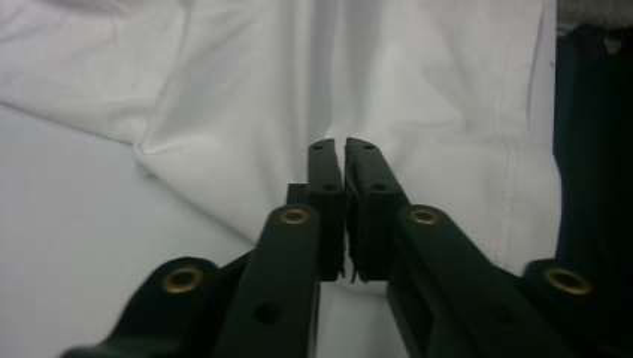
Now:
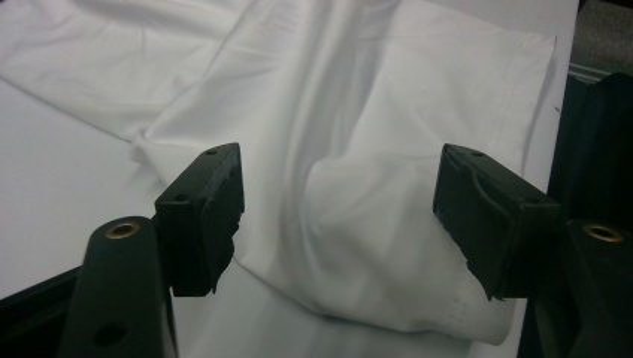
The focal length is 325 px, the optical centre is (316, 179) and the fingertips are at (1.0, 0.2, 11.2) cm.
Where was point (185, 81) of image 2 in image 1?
[169, 64]
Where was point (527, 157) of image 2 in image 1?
[530, 117]
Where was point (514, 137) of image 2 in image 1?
[516, 97]
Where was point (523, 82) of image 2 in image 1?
[516, 42]
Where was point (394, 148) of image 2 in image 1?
[408, 116]
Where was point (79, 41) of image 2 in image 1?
[39, 35]
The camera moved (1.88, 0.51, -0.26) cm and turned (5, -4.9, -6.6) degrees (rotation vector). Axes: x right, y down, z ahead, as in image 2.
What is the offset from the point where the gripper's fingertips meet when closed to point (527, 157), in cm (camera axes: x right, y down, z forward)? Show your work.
Match in image 1: (530, 117)
Lens distortion: small
Without the rotation = (530, 117) rotated by (-5, 4.9, 6.6) degrees = (574, 171)
Shift in x = 574 − 527 = 47 px
Pixels from centre = 574 − 316 = 258 px
Depth = (focal length × move right − pixels from centre × move ahead) / shift = (325 × 1.88 − 258 × (-0.26)) / 47 = (611 − (-67.08)) / 47 = 678.08 / 47 = 14.4 cm
Right of the camera = (x − centre x) × depth / focal length = (527 − 316) × 14.4 / 325 = 9.3 cm
Down from the camera = (y − centre y) × depth / focal length = (157 − 179) × 14.4 / 325 = -1.0 cm
From the fingertips = (right, down, depth) − fingertips = (9.3, -1.0, 14.4) − (1.0, 0.2, 11.2) = (8.3, -1.2, 3.2) cm
Is that point where the fingertips would close? no
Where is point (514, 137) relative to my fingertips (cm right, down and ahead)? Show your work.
Match in image 1: (516, 97)
Lens distortion: small
Without the rotation = (516, 97) rotated by (-5, 4.9, 6.6) degrees = (560, 149)
Shift in x = 560 − 514 = 46 px
Pixels from centre = 560 − 316 = 244 px
Depth = (focal length × move right − pixels from centre × move ahead) / shift = (325 × 1.88 − 244 × (-0.26)) / 46 = (611 − (-63.44)) / 46 = 674.44 / 46 = 14.7 cm
Right of the camera = (x − centre x) × depth / focal length = (514 − 316) × 14.7 / 325 = 9.0 cm
Down from the camera = (y − centre y) × depth / focal length = (137 − 179) × 14.7 / 325 = -1.9 cm
From the fingertips = (right, down, depth) − fingertips = (9.0, -1.9, 14.7) − (1.0, 0.2, 11.2) = (8.0, -2.1, 3.5) cm
Is that point where the fingertips would close? no
